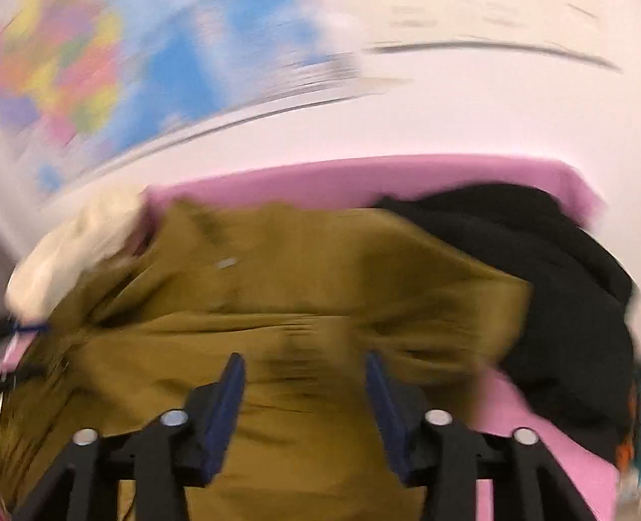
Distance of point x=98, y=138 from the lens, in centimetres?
around 39.1 cm
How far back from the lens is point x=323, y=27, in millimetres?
around 230 mm
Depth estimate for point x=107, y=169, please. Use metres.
around 0.436 m
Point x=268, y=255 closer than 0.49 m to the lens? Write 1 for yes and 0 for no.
1
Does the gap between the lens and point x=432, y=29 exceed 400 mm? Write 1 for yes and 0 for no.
0
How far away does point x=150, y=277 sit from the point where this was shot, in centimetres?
around 29.7 cm
